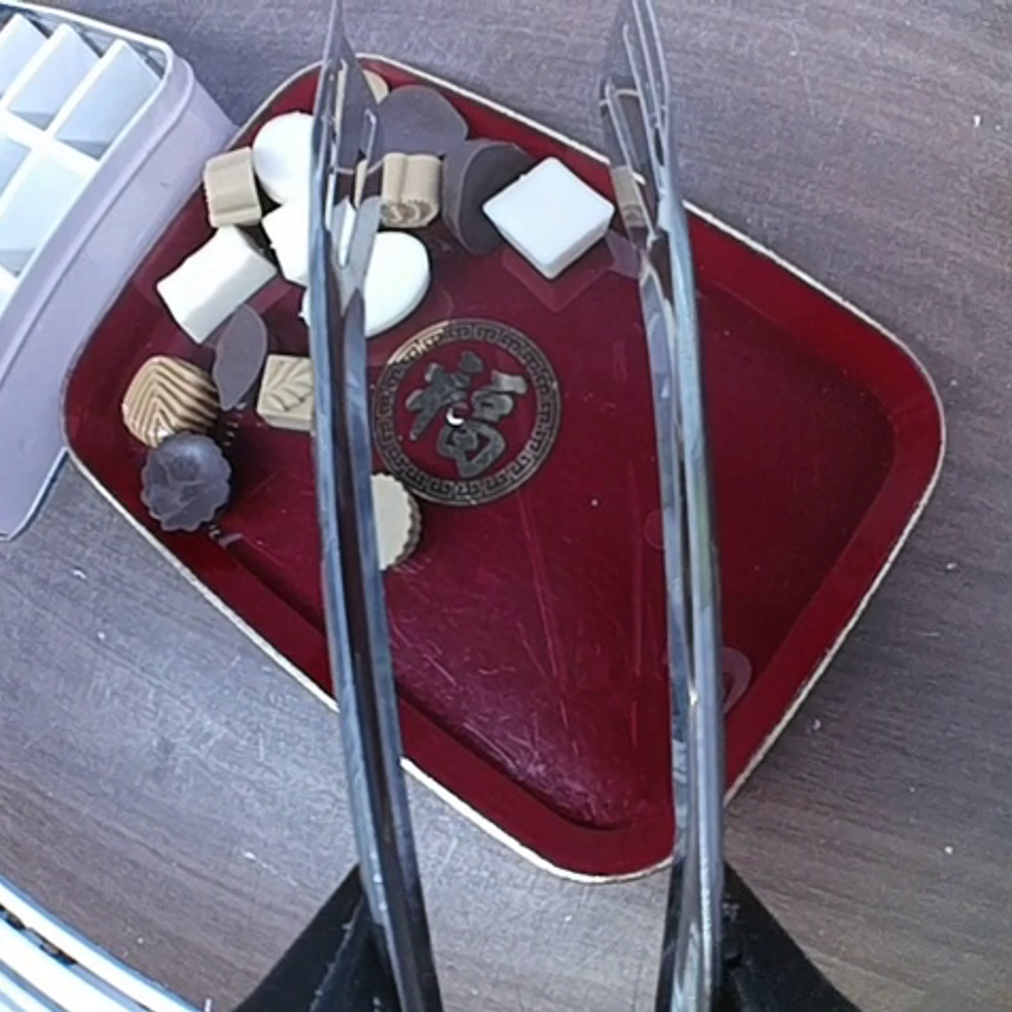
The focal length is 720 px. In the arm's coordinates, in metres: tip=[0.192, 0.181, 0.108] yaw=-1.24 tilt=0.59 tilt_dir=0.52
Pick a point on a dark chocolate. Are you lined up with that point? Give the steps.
Dark chocolate: pixel (483, 169)
Going straight down, the gripper lands at: (585, 761)
Gap right in the picture ≈ -0.022 m
Gap up in the picture ≈ 0.165 m
Picture right, in the arm's axes = (cos(yaw), sin(yaw)) = (cos(-1.24), sin(-1.24)) = (0.325, -0.946)
Picture up, in the arm's axes = (-sin(yaw), cos(yaw)) = (0.946, 0.325)
Move = gap right × picture right + gap up × picture up = -0.022 × (0.325, -0.946) + 0.165 × (0.946, 0.325) = (0.149, 0.074) m
Goal = tip + move = (0.192, 0.181) + (0.149, 0.074) = (0.341, 0.255) m
Distance to move = √(0.149² + 0.074²) = 0.166 m
Lined up (within 0.02 m)? 0.166 ≥ 0.02, so no
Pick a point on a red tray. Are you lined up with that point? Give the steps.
Red tray: pixel (526, 604)
Going straight down, the gripper lands at: (585, 761)
Gap right in the picture ≈ -0.015 m
Gap up in the picture ≈ 0.044 m
Picture right, in the arm's axes = (cos(yaw), sin(yaw)) = (cos(-1.24), sin(-1.24)) = (0.325, -0.946)
Picture up, in the arm's axes = (-sin(yaw), cos(yaw)) = (0.946, 0.325)
Move = gap right × picture right + gap up × picture up = -0.015 × (0.325, -0.946) + 0.044 × (0.946, 0.325) = (0.037, 0.028) m
Goal = tip + move = (0.192, 0.181) + (0.037, 0.028) = (0.229, 0.209) m
Distance to move = √(0.037² + 0.028²) = 0.046 m
Lined up (within 0.02 m)? 0.046 ≥ 0.02, so no
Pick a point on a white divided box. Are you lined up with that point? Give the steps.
White divided box: pixel (54, 137)
Going straight down, the gripper lands at: (585, 761)
Gap right in the picture ≈ -0.166 m
Gap up in the picture ≈ 0.195 m
Picture right, in the arm's axes = (cos(yaw), sin(yaw)) = (cos(-1.24), sin(-1.24)) = (0.325, -0.946)
Picture up, in the arm's axes = (-sin(yaw), cos(yaw)) = (0.946, 0.325)
Move = gap right × picture right + gap up × picture up = -0.166 × (0.325, -0.946) + 0.195 × (0.946, 0.325) = (0.131, 0.220) m
Goal = tip + move = (0.192, 0.181) + (0.131, 0.220) = (0.323, 0.401) m
Distance to move = √(0.131² + 0.220²) = 0.256 m
Lined up (within 0.02 m)? 0.256 ≥ 0.02, so no
